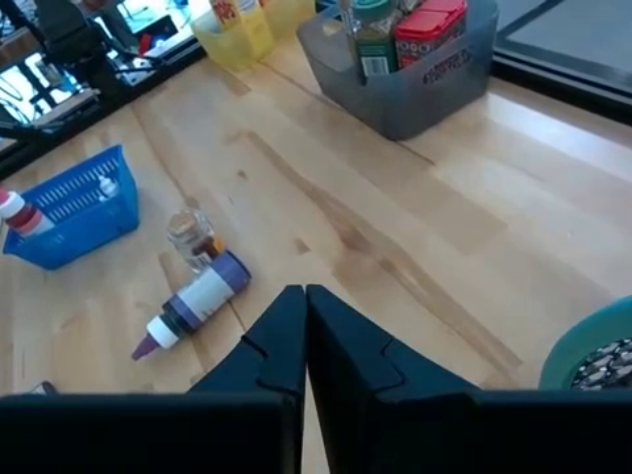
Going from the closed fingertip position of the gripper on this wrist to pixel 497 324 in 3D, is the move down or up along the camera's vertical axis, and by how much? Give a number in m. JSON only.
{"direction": "down", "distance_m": 0.041}

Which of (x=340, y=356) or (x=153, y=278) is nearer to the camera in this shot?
(x=340, y=356)

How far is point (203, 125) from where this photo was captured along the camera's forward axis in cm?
59.1

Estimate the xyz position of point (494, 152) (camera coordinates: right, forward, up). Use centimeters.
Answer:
(16.1, 40.2, 7.7)

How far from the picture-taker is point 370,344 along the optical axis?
0.240 feet

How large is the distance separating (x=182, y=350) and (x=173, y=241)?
0.097 m

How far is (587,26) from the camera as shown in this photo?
1722mm

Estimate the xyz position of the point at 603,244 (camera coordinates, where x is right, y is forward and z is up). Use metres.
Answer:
(0.201, 0.318, -0.005)

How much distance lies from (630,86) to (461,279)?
235 millimetres

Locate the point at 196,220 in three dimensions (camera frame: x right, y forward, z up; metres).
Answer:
(-0.107, 0.371, 0.015)

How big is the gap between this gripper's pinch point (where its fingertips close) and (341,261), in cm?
26.2

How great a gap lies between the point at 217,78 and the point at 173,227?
39.7 centimetres

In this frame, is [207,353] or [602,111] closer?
[207,353]

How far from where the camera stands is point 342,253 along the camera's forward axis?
376mm

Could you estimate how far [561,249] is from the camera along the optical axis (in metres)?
0.323

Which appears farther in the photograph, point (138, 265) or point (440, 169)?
point (138, 265)

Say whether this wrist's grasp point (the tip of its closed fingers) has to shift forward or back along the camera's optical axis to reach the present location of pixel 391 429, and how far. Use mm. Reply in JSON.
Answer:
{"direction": "back", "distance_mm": 57}

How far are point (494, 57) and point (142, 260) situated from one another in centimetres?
43.5

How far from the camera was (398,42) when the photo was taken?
0.432 meters

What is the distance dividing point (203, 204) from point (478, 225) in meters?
0.286

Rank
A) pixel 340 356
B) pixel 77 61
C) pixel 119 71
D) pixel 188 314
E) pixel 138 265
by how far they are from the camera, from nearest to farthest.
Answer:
pixel 340 356, pixel 188 314, pixel 138 265, pixel 77 61, pixel 119 71

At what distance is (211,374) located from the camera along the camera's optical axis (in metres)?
0.061

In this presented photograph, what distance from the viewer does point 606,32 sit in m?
1.656

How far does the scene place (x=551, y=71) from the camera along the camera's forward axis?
430 millimetres

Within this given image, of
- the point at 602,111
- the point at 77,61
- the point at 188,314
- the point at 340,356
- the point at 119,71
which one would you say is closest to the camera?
the point at 340,356

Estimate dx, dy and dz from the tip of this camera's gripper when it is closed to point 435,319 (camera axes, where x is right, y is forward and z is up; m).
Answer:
(0.085, 0.205, -0.040)

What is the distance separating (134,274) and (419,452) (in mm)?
438
